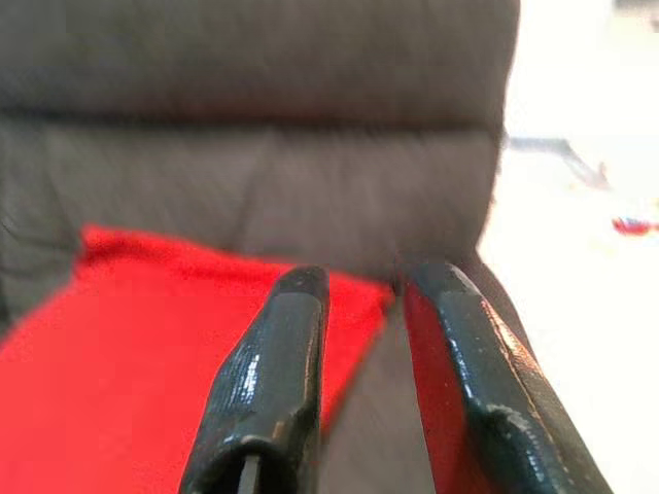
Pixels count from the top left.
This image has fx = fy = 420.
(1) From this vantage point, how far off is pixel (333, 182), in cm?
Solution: About 50.6 cm
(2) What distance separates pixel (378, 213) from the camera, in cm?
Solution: About 49.9 cm
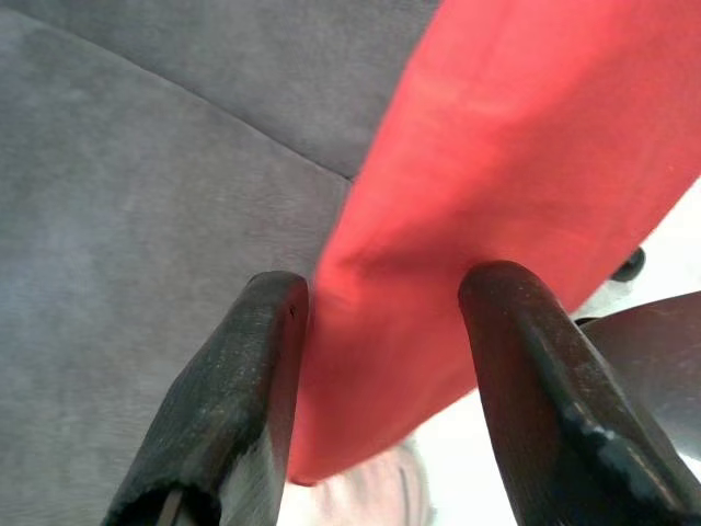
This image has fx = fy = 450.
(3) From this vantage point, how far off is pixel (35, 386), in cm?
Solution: About 31.8 cm
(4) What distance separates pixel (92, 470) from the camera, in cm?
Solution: About 30.4 cm
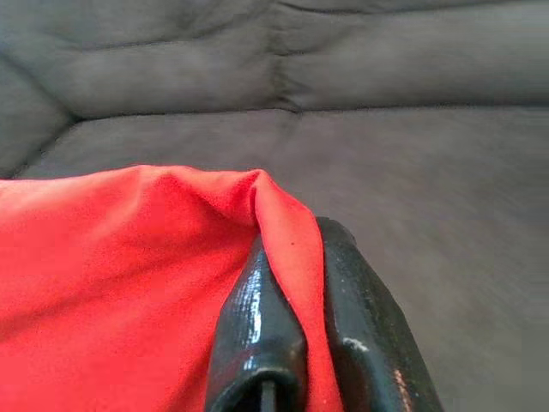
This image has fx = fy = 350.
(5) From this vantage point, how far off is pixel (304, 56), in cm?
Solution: About 53.5 cm
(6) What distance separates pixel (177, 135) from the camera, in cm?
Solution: About 57.5 cm
